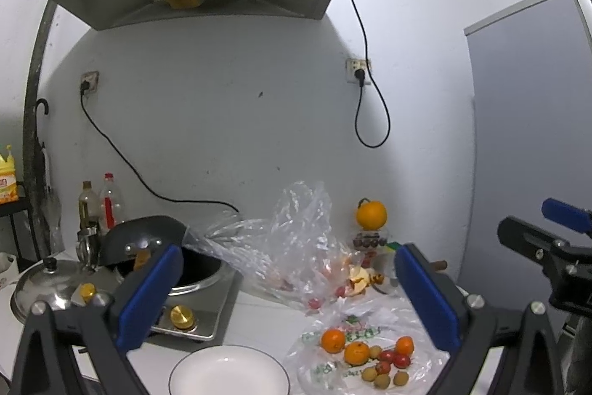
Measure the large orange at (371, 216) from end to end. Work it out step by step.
Physical span ≈ 9.0 cm
Endpoints: (369, 230), (374, 200)
Span in the image = sqrt((374 - 369)^2 + (230 - 200)^2) = 30 px
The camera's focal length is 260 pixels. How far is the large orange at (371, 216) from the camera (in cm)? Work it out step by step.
Distance = focal length * physical span / span in the image = 260 * 9.0 / 30 = 78.0 cm
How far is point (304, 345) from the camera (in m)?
0.394
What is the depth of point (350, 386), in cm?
29.0
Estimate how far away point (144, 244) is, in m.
0.517
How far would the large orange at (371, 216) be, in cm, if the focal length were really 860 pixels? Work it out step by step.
Distance = focal length * physical span / span in the image = 860 * 9.0 / 30 = 258.0 cm
